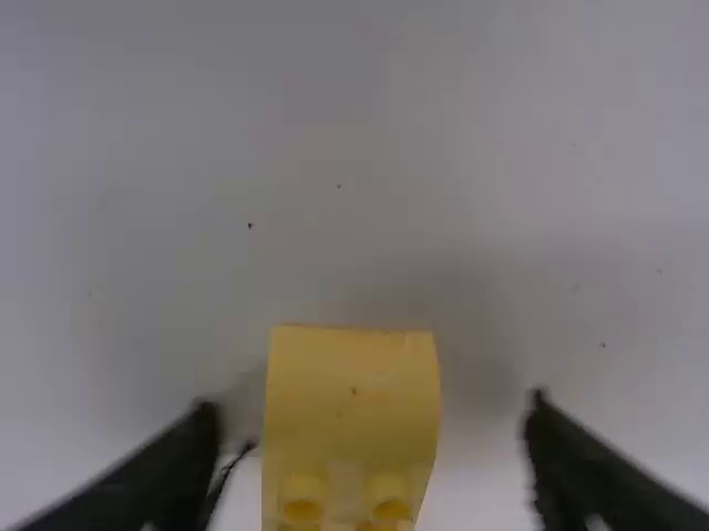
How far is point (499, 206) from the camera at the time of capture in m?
0.08

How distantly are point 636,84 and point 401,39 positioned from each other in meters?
0.04

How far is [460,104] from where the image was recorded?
0.07 metres

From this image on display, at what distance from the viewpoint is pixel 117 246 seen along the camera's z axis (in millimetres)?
78

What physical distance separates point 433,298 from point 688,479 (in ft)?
0.36

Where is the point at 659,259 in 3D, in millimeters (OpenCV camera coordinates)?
(61, -2, 89)

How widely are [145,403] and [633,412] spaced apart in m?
0.12

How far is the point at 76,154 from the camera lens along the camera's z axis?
2.74 inches

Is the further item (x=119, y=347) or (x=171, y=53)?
(x=119, y=347)

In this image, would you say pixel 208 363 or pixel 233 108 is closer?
pixel 233 108

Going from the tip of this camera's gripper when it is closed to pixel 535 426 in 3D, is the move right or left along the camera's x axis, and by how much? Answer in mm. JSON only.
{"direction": "right", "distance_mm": 33}

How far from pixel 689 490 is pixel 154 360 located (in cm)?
15.9

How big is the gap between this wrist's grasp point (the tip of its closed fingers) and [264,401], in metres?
0.03

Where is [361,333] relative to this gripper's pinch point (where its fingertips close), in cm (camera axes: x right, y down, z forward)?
(-0.1, -2.2, -0.8)

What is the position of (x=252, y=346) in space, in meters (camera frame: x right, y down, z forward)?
(-0.024, 0.016, 0.092)

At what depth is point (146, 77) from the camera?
0.07 m

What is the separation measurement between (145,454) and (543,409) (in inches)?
2.86

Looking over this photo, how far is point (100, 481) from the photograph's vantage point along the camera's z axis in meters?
0.06

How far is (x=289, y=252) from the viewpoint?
0.08 m

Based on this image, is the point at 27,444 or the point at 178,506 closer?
the point at 178,506

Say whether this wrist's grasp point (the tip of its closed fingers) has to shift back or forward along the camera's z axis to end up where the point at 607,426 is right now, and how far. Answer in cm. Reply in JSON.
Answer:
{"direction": "forward", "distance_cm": 1.9}

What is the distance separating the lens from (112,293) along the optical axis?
0.273 ft

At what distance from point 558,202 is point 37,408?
11.9 cm

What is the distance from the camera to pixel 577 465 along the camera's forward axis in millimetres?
68

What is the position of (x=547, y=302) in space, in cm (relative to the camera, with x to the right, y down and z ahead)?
(3.9, 0.7, 9.2)
